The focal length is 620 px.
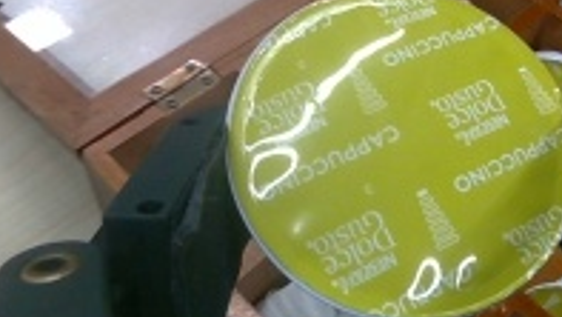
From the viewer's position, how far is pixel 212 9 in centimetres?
31.3

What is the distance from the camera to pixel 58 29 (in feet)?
0.97

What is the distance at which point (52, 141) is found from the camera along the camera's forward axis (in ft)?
0.89

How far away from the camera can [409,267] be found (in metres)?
0.09

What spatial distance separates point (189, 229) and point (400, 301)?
31 mm

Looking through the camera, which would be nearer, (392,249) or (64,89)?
(392,249)

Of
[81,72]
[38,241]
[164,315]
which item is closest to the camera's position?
[164,315]

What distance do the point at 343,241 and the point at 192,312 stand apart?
23mm

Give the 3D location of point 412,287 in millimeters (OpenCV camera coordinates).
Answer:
(18, 18, 86)

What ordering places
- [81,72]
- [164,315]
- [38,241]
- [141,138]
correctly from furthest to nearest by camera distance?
[81,72] → [38,241] → [141,138] → [164,315]

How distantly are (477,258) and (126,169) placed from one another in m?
0.15

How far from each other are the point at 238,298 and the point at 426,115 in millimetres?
109

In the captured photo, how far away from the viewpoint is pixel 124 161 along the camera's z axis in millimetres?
214

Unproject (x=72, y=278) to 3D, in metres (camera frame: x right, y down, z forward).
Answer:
(-0.021, 0.012, 0.068)

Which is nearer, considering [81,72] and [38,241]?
[38,241]

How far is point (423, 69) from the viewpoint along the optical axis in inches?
3.64

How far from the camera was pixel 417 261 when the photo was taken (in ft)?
0.28

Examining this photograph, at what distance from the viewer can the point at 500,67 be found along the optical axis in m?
0.09

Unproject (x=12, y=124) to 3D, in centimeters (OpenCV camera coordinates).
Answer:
(-11.3, -1.5, 27.6)

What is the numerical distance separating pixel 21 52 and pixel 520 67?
0.687 feet

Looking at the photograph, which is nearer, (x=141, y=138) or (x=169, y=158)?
(x=169, y=158)

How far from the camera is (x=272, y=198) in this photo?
0.09 meters

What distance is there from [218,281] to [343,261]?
0.02m
